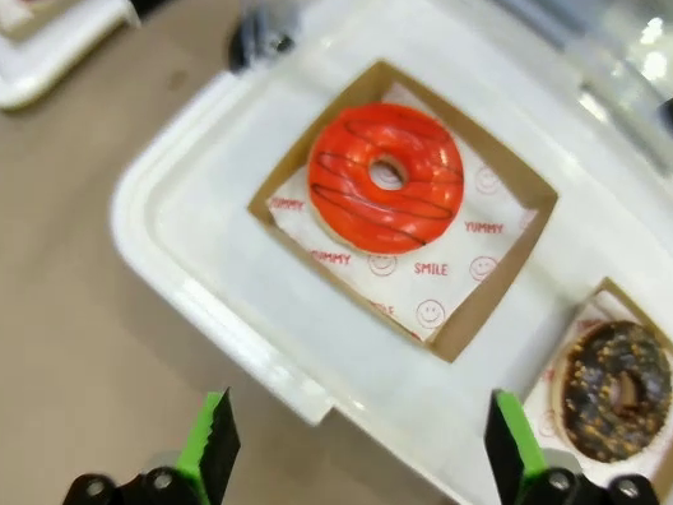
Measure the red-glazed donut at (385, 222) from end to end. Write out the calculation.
True span ≈ 8.9 cm
Opposite edges: (309, 179), (463, 179)
Span in the image = 463 - 309 = 154 px
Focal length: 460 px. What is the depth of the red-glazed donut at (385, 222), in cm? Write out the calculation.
Distance = focal length × true span / span in the image = 460 × 8.9 / 154 = 26.6 cm
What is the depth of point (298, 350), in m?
0.265
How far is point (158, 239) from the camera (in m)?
0.256
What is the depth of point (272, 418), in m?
0.265
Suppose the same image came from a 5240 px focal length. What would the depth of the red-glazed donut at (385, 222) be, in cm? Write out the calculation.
Distance = focal length × true span / span in the image = 5240 × 8.9 / 154 = 302.8 cm
